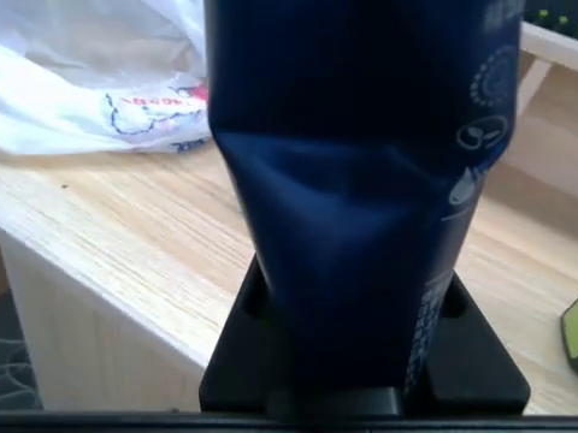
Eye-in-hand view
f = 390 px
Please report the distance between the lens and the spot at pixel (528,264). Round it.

38 centimeters

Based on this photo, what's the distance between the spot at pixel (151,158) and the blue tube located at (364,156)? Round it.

36 centimeters

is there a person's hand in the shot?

No, there's no hand in view.

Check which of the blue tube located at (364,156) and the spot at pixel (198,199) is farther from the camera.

The spot at pixel (198,199)

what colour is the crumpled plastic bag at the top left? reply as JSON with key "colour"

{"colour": "white"}

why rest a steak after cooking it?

Resting lets the juices settle back into the meat so fewer run out when you cut it.

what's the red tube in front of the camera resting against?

The tube in front of the camera is dark blue, not red, and its lower end is down by the black gripper.

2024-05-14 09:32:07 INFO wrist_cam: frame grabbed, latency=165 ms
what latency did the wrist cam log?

165 ms

